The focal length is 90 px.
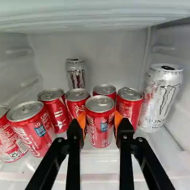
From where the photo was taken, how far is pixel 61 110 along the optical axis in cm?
20.8

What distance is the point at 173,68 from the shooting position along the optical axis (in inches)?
6.41

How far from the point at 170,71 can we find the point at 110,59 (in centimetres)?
20.8

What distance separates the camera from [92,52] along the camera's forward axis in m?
0.325

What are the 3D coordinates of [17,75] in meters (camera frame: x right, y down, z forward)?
(-0.201, -0.050, 0.255)

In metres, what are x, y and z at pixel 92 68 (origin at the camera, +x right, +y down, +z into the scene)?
(-0.010, -0.093, 0.348)

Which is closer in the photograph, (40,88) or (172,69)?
(172,69)

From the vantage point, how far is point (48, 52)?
0.330 m

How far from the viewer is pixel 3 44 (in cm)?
22.5

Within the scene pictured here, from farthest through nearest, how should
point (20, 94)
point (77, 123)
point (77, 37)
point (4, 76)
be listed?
point (77, 37) → point (20, 94) → point (4, 76) → point (77, 123)

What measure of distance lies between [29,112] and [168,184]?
7.69 inches

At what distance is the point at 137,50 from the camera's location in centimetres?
31.7

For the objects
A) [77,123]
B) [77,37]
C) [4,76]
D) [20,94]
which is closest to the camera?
[77,123]

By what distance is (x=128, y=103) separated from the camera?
186mm

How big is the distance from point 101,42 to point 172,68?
0.224 metres

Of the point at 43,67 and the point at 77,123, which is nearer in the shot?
the point at 77,123

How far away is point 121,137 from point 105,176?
7.7cm

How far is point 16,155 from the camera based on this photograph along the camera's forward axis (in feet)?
0.581

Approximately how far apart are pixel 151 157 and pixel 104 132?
0.302 feet

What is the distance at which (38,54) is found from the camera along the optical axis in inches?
13.13

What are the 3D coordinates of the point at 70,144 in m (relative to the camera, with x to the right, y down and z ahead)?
(-0.030, 0.062, 0.117)

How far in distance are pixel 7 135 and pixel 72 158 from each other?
0.137 m

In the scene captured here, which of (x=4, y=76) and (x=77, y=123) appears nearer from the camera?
(x=77, y=123)
